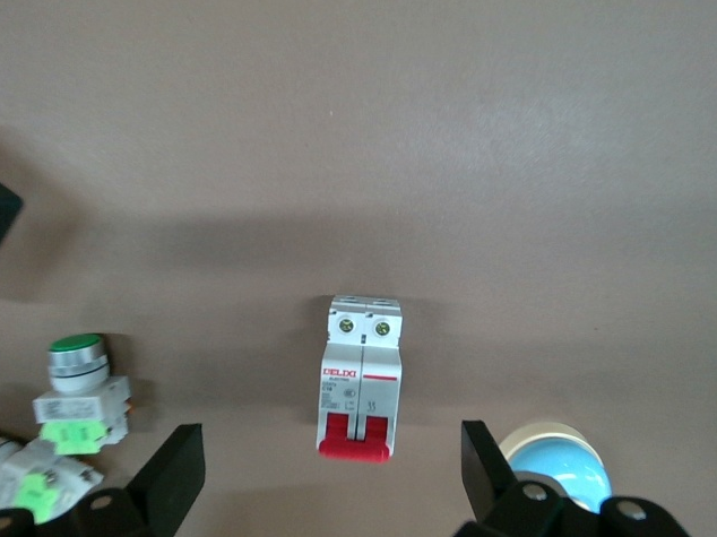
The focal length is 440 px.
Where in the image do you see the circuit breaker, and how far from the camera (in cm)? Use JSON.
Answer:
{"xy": [361, 377], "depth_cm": 19.8}

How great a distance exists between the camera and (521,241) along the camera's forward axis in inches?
9.71

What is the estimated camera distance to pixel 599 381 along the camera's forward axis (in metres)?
0.260

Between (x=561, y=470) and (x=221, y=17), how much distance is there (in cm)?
30.6

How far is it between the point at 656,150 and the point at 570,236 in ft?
0.209

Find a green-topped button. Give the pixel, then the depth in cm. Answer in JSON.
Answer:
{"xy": [76, 383], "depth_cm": 24.3}

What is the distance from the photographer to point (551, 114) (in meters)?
0.234

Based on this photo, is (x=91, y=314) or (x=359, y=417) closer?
(x=359, y=417)

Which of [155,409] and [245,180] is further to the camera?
[155,409]

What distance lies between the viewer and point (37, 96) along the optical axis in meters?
0.241

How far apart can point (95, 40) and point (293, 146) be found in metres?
0.120

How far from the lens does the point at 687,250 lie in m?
0.245

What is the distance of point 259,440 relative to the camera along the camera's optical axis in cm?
27.4

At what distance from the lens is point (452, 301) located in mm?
254

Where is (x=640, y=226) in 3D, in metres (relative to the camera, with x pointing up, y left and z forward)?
(0.024, -0.159, 0.243)

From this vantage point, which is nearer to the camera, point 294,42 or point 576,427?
point 294,42

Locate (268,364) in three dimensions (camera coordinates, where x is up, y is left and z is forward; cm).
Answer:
(-5.8, 5.4, 26.5)

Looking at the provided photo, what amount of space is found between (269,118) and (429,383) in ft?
0.587

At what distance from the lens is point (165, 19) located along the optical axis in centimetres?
23.2
